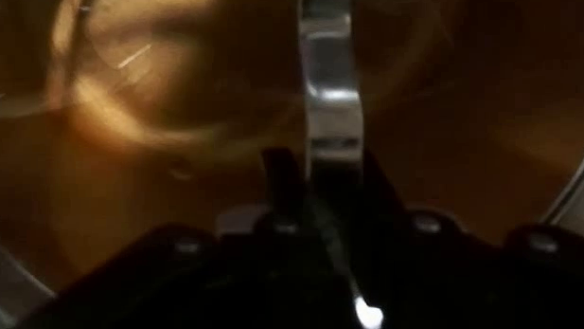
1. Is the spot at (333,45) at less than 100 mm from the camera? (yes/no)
No
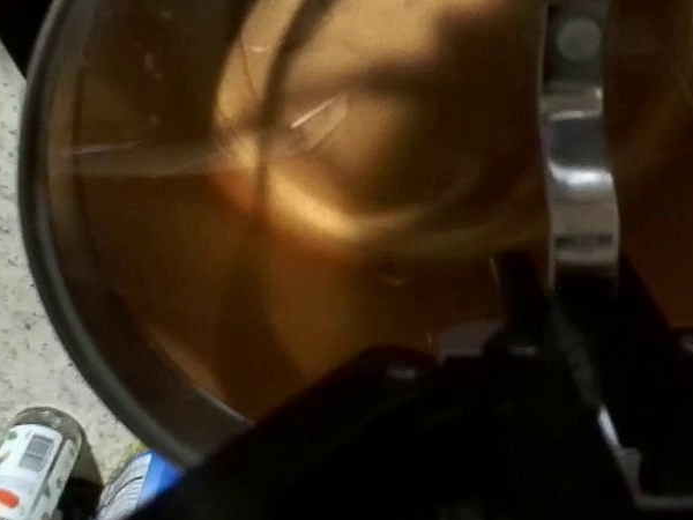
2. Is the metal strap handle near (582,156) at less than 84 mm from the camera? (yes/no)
No
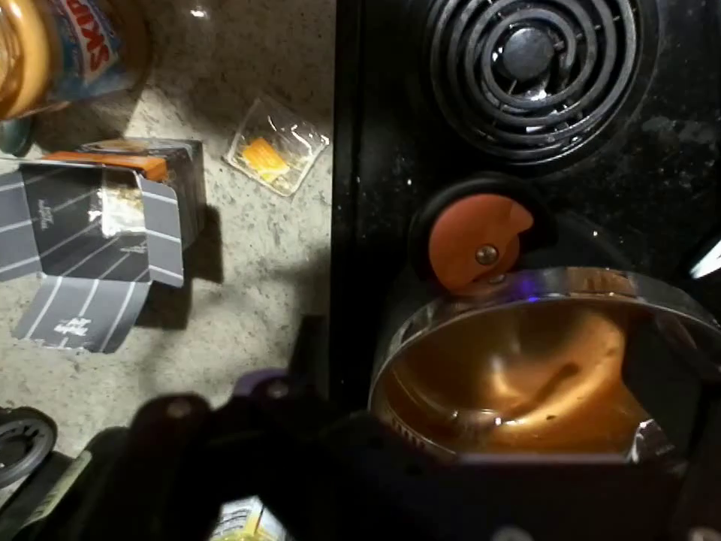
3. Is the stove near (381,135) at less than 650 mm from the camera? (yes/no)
Yes
